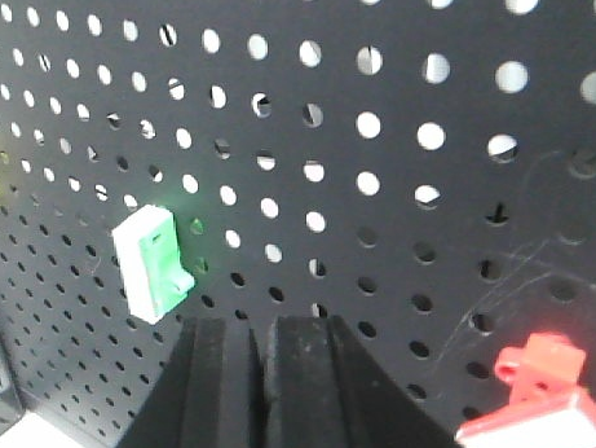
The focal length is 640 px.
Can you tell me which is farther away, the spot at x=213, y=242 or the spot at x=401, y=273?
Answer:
Between the spot at x=213, y=242 and the spot at x=401, y=273, the more distant from the lens is the spot at x=213, y=242.
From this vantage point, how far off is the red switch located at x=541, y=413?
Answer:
Measured from the camera, the red switch located at x=541, y=413 is 166 mm away.
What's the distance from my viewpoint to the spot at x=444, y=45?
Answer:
Measured from the camera, the spot at x=444, y=45 is 147 mm away.
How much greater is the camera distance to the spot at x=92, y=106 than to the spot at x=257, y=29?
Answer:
Along the optical axis, the spot at x=92, y=106 is offset behind the spot at x=257, y=29 by 57 mm.
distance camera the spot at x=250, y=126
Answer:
In camera coordinates, the spot at x=250, y=126 has a depth of 189 mm.
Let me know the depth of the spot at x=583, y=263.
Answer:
The spot at x=583, y=263 appears at a camera distance of 156 mm.
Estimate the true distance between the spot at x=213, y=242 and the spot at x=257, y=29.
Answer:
In the real scene, the spot at x=213, y=242 and the spot at x=257, y=29 are separated by 80 mm, point to point.
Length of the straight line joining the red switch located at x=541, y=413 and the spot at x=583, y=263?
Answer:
distance from the red switch located at x=541, y=413 to the spot at x=583, y=263 is roughly 39 mm
